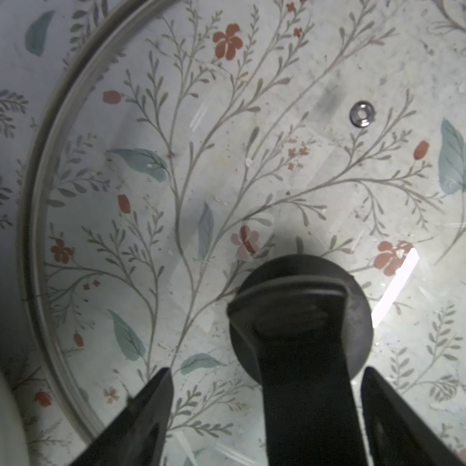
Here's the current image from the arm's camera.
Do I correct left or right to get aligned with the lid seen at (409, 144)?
right
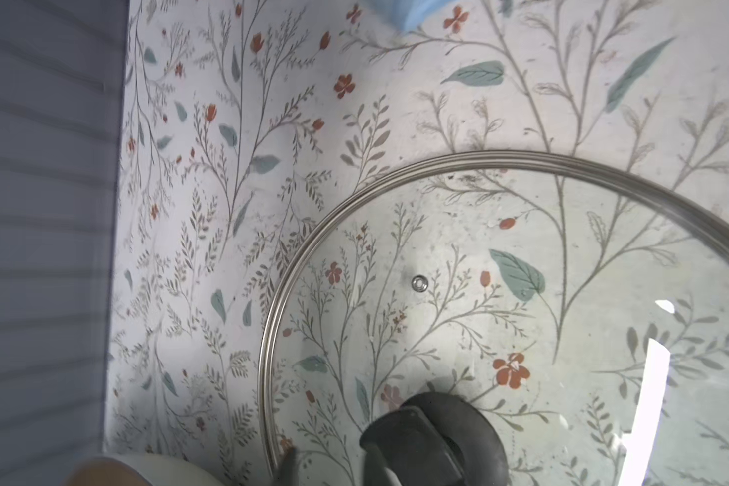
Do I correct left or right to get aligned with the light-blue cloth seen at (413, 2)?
right
